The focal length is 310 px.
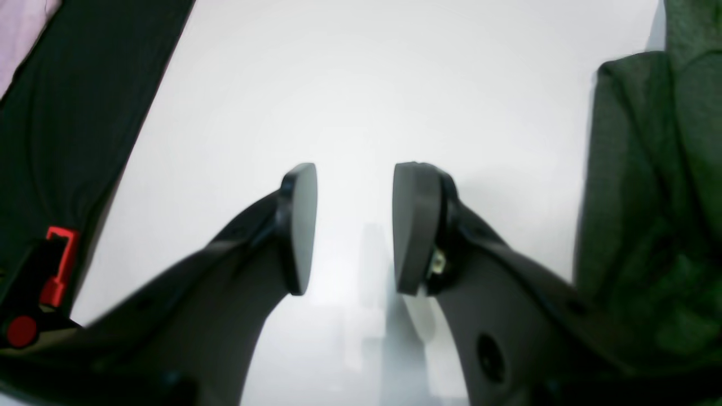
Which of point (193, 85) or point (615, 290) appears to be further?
point (193, 85)

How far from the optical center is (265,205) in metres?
0.091

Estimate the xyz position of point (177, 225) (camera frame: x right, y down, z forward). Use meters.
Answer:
(-0.134, 0.013, 0.216)

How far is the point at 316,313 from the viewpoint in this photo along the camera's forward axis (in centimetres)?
18.0

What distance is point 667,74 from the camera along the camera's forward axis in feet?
0.530

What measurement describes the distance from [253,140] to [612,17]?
238 millimetres

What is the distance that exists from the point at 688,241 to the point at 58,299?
384mm

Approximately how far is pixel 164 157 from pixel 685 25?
34.2 centimetres

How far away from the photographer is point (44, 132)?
27.1 cm

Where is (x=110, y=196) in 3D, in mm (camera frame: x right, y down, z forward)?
(-200, -8, 237)

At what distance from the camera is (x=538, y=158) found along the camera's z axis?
0.170 m

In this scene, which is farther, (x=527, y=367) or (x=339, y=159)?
(x=339, y=159)

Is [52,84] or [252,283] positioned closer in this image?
[252,283]

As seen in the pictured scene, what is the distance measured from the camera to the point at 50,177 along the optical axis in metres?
0.256

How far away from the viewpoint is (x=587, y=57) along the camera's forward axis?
176mm

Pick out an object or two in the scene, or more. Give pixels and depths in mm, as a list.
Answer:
- red fitting (69,261): 225 mm
- T-shirt (648,197): 152 mm

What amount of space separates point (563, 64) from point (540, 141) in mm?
50

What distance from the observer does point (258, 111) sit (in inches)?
8.76
